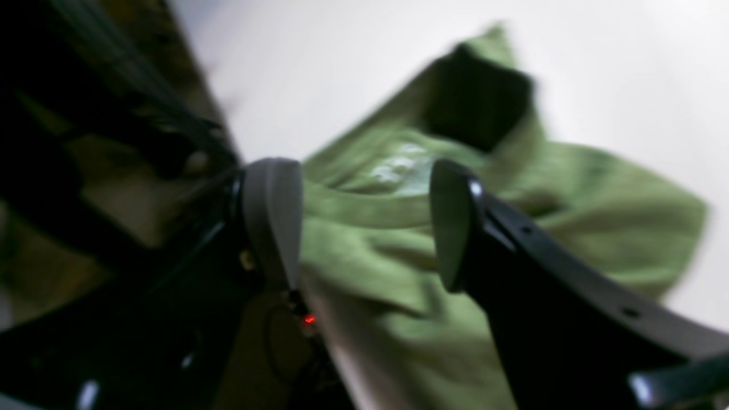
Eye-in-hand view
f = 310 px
- The point at (x=219, y=208) is how far from the camera? Tell me briefly.
- The point at (x=219, y=208) sits about 8 centimeters away.
- Distance of the shirt at (x=376, y=244) from the lens? Tell me briefly.
- It's about 18 centimeters away.
- Tell me the distance from the camera to the point at (x=345, y=196). Tell me briefly.
- The camera is 20 centimeters from the point at (x=345, y=196).
- i need the depth for the point at (x=481, y=135)
Tell me briefly.
- It's roughly 20 centimeters from the lens.
- Distance of the point at (x=336, y=335) from the lens? Tell me briefly.
- Approximately 21 centimeters.
- Based on this photo, what's the distance between the shirt at (x=376, y=244) and the point at (x=336, y=335)? Tell me briefly.
- approx 8 centimeters
